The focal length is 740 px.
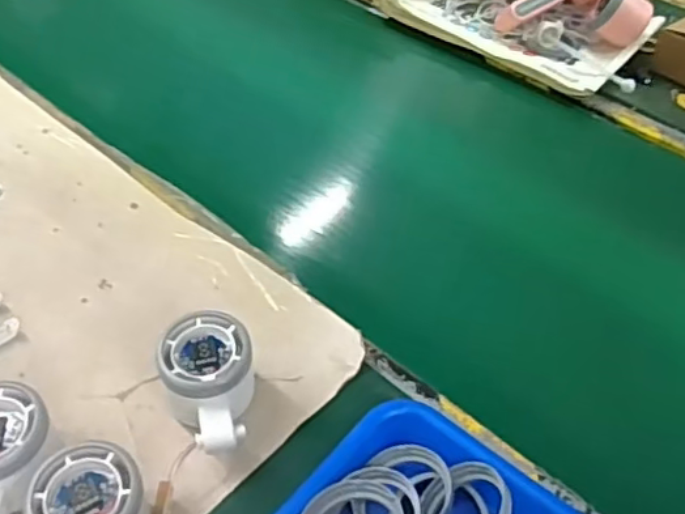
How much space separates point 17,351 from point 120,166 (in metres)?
0.199

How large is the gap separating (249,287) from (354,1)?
1.616 feet

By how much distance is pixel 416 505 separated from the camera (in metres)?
0.421

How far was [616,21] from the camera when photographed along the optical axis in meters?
0.812

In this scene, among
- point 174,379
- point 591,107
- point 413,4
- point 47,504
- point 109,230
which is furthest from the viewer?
point 413,4

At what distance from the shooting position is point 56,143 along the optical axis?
653 mm

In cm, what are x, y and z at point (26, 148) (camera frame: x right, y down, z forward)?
(-27.5, -9.5, 64.5)

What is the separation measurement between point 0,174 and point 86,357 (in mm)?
210

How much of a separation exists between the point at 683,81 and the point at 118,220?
60.3 cm

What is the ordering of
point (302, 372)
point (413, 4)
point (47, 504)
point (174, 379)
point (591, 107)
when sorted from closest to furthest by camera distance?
point (47, 504) < point (174, 379) < point (302, 372) < point (591, 107) < point (413, 4)

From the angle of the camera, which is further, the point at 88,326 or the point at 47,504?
the point at 88,326

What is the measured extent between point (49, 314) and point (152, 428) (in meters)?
0.121

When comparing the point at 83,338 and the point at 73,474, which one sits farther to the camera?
the point at 83,338

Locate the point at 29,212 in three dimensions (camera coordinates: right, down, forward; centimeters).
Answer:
(-24.9, -3.6, 59.0)

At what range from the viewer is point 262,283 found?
0.556 m

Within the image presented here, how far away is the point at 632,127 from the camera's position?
736mm

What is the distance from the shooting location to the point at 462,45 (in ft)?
2.713

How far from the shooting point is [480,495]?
439 mm

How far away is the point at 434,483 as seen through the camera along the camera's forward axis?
44.5 centimetres

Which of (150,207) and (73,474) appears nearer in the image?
(73,474)

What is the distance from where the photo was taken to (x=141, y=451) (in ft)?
1.509

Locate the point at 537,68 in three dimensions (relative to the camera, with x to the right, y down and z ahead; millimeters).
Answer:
(208, -200, 781)

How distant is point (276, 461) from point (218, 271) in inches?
6.25
